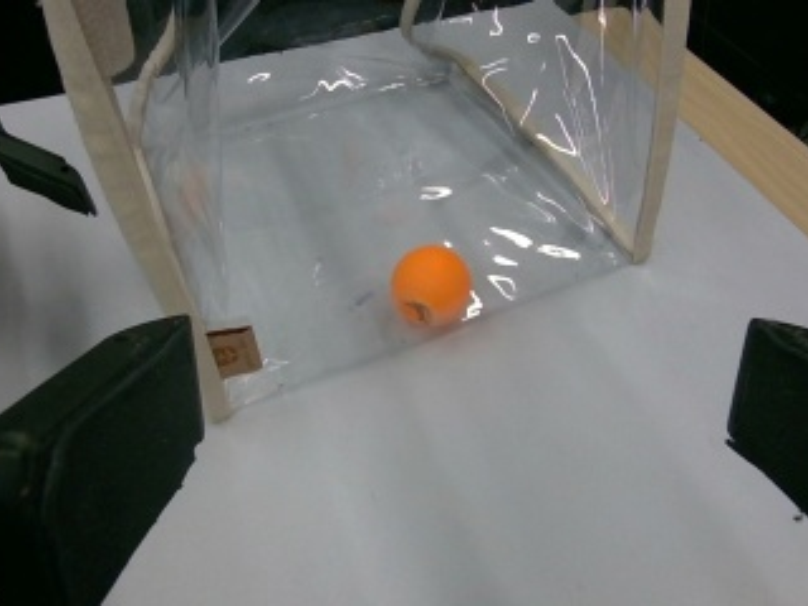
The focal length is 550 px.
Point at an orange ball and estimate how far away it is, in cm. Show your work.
Position in the image: (433, 276)
Edge pixels: (392, 285), (470, 285)
Apparent size = 470 − 392 = 78 px
Actual size ≈ 3.9 cm
Depth = focal length × actual size / apparent size = 550 × 3.9 / 78 = 27.5 cm
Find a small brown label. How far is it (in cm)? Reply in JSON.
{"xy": [236, 347], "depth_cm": 22.1}
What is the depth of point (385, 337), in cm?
28.0
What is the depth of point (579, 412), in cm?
26.1
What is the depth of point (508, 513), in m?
0.233
